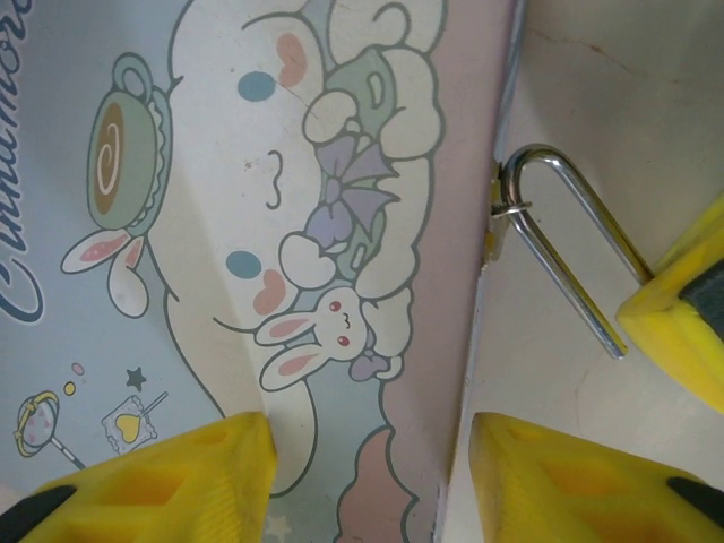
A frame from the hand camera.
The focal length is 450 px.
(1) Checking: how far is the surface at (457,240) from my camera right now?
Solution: 73 millimeters.
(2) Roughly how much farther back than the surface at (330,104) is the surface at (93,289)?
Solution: 24 millimeters.
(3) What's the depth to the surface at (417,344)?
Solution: 78 millimeters.
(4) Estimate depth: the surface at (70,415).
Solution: 102 millimeters.
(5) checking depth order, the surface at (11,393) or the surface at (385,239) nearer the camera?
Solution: The surface at (385,239).
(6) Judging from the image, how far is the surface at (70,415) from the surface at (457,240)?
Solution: 97 millimeters.
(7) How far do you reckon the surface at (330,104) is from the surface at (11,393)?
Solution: 105 millimeters.
